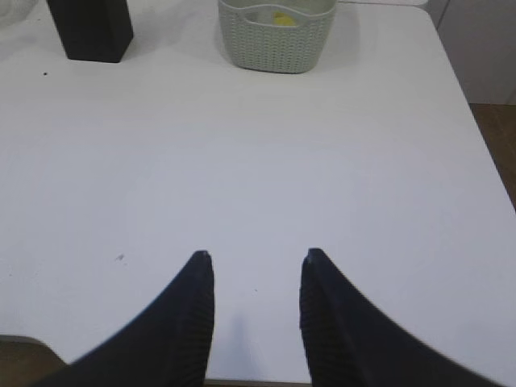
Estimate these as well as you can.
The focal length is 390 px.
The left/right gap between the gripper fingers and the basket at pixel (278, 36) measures thirty-six millimetres to the right.
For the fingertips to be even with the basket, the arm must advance four hundred nineteen millimetres.
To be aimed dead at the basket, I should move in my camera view up.
